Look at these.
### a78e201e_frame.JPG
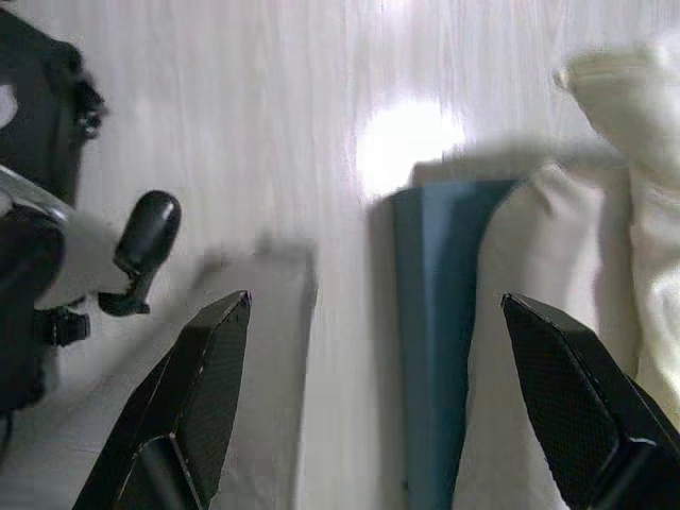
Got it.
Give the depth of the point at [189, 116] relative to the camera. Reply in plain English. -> About 60.5 centimetres.
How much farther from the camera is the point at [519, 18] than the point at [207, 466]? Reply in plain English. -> It's 52.5 centimetres deeper.
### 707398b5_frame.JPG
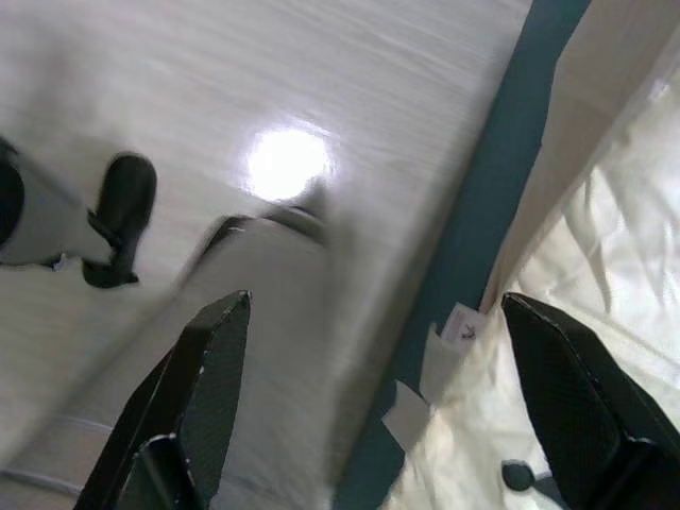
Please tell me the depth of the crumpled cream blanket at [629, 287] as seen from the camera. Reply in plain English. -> It's roughly 21.5 centimetres from the lens.
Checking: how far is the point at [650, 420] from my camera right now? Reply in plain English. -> 7.0 centimetres.
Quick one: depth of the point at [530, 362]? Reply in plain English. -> 10.0 centimetres from the camera.
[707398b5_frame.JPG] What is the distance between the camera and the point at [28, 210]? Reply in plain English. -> Estimated at 29.1 centimetres.
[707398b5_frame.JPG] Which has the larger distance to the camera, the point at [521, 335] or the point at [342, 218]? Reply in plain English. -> The point at [342, 218] is the farther one.
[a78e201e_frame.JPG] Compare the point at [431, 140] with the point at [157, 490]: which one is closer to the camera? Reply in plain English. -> The point at [157, 490] sits closer.
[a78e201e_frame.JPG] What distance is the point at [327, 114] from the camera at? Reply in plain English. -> I'd say 61.3 centimetres.
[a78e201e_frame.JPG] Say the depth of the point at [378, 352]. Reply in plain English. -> Depth: 67.5 centimetres.
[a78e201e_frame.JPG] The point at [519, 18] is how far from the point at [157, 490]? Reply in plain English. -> My estimate is 70.6 centimetres.
